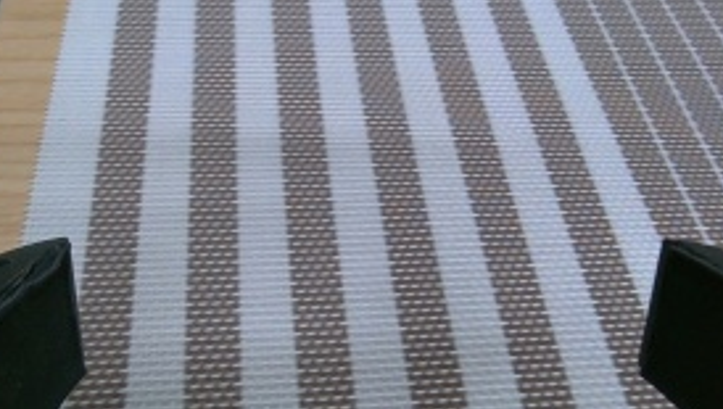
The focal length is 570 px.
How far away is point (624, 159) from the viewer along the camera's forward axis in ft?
0.524

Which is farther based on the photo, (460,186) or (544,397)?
(460,186)

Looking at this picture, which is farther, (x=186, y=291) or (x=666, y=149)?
(x=666, y=149)

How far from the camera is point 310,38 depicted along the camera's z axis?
16.9 centimetres

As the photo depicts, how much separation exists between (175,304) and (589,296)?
0.306 feet

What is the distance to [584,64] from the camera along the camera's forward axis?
0.178 m

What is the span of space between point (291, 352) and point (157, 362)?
28 millimetres

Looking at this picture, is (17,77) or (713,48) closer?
(17,77)

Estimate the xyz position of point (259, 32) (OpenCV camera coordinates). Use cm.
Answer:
(-3.0, -5.0, 16.7)

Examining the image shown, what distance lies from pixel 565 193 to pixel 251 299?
8.4cm

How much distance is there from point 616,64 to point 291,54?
0.319 ft

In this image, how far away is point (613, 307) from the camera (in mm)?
135

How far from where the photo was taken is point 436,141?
15.4cm

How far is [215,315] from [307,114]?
0.060m

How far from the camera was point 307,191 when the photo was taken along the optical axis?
14.0 cm

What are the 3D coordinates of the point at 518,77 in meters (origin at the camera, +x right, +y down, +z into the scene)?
(0.045, -0.036, 0.171)

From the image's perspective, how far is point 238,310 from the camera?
121 mm

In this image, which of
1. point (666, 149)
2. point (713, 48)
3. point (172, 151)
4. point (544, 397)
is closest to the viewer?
point (544, 397)

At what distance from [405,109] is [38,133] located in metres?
0.096

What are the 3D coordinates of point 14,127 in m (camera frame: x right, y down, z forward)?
(-0.088, -0.020, 0.138)

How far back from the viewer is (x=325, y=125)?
152 mm

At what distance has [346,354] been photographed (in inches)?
4.69

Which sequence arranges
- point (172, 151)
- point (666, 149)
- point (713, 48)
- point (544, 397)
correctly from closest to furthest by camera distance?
point (544, 397)
point (172, 151)
point (666, 149)
point (713, 48)
